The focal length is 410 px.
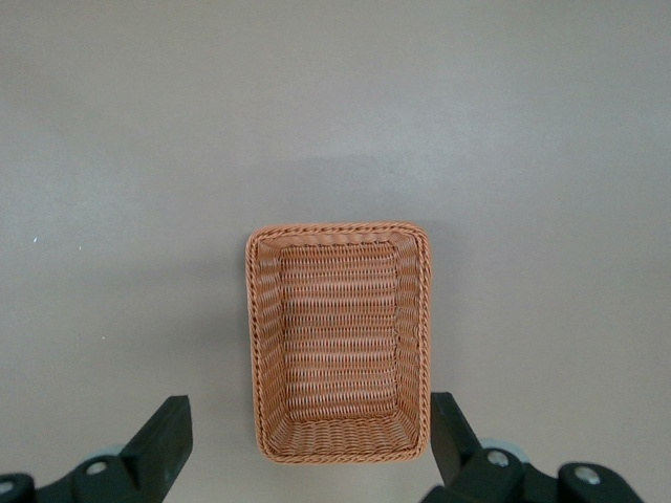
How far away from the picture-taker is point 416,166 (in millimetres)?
579

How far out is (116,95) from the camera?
0.573m

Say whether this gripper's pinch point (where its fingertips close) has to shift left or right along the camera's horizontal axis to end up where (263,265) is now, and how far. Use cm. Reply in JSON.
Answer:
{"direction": "left", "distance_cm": 9.4}

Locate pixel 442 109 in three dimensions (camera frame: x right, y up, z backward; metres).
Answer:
(0.147, 0.202, -0.567)

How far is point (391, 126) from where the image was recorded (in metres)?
0.572

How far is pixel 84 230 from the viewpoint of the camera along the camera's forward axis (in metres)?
0.599

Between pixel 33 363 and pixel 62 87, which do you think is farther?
pixel 33 363

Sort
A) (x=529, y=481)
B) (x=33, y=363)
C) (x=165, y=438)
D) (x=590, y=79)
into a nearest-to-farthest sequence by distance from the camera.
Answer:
(x=529, y=481), (x=165, y=438), (x=590, y=79), (x=33, y=363)

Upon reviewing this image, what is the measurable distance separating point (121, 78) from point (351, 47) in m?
0.328

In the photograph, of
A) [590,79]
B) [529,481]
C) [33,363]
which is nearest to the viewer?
[529,481]

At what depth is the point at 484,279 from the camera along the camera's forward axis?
1.965ft

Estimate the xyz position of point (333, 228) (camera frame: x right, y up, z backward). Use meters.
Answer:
(-0.006, 0.033, -0.548)

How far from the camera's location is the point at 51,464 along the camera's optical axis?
649 mm

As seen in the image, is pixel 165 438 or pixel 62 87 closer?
pixel 165 438

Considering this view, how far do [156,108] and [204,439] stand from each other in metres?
0.509

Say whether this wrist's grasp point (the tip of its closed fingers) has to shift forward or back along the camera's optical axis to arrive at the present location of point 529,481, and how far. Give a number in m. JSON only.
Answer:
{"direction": "back", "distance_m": 0.064}

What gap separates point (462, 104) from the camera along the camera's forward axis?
566 millimetres

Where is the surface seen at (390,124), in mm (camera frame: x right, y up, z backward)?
(74, 182, -571)

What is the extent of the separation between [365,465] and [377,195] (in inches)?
16.77

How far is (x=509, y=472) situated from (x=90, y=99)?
676 mm

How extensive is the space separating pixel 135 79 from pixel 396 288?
0.478 meters

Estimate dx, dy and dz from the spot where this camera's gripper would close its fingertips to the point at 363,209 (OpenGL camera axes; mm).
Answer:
(47, 124, -425)

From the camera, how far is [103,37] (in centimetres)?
56.3

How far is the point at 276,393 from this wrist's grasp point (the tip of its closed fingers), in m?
0.471

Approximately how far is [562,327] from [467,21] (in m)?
0.462

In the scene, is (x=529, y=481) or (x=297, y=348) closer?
(x=529, y=481)

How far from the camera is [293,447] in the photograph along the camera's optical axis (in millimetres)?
595
